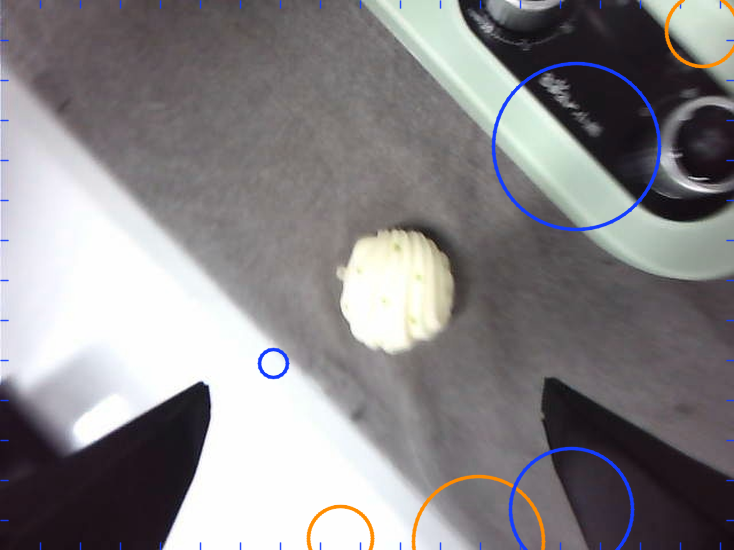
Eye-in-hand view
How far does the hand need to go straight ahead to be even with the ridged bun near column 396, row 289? Roughly 11.3 cm ahead of the tips.
